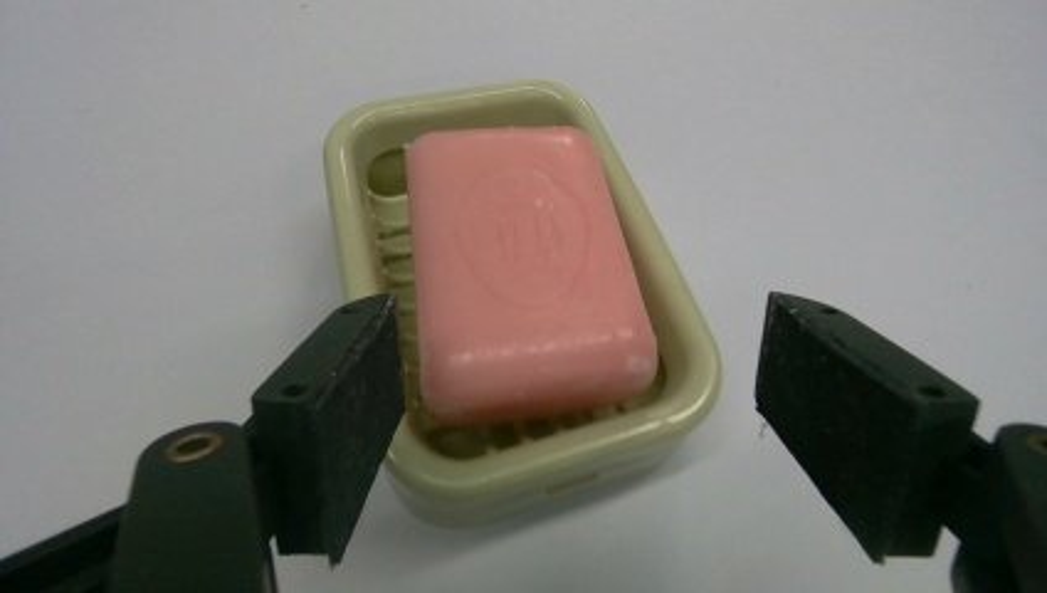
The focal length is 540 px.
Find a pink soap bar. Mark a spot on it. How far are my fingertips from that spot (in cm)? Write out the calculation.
Where the fingertips would meet: at (569, 332), depth: about 11.4 cm
Pink soap bar: at (537, 337), depth: about 11.7 cm
Forward = object depth - fingertip depth = 11.7 - 11.4 = 0.3 cm
Right of the fingertips: about -0.7 cm
Down from the fingertips: about 0.1 cm
Straight-line distance = sqrt(forward^2 + right^2 + down^2) = sqrt(0.3^2 + (-0.7)^2 + 0.1^2) = 0.8 cm
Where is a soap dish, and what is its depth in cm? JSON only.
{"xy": [482, 473], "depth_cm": 11.4}
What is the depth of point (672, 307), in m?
0.14
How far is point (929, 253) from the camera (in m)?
0.19
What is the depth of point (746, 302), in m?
0.18
